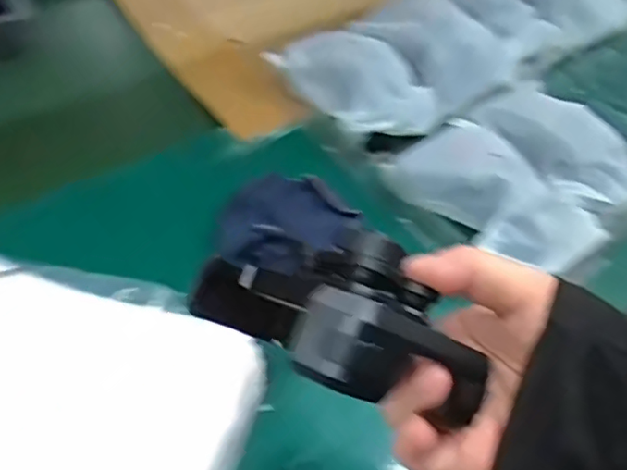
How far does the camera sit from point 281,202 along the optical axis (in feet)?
1.470

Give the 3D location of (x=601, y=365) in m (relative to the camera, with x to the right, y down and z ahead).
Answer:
(0.108, 0.049, 0.214)

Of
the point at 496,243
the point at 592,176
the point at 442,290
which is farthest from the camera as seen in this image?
the point at 592,176

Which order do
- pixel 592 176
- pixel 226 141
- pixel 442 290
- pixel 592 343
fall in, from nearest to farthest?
pixel 592 343 → pixel 442 290 → pixel 592 176 → pixel 226 141

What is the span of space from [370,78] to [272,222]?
171 mm

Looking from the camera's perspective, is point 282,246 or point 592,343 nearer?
point 592,343

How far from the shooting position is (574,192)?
18.66 inches

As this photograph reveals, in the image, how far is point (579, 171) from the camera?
484 millimetres

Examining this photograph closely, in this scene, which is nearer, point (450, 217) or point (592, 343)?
point (592, 343)

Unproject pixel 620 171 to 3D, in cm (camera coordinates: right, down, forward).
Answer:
(26.8, -5.5, 49.7)

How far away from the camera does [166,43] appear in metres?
0.658

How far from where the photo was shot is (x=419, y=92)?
0.525 meters

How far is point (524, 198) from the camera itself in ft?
1.450

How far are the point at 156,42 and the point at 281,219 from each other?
0.346 meters

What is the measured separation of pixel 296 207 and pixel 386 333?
10.38 inches

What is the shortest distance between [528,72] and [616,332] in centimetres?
43.7

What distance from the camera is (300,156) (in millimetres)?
513

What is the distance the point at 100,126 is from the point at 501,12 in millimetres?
414

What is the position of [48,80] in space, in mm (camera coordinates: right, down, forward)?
(-272, -159, 587)

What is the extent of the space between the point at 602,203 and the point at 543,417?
321 mm

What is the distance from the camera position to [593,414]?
21.2 cm

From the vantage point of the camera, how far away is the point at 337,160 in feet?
1.683
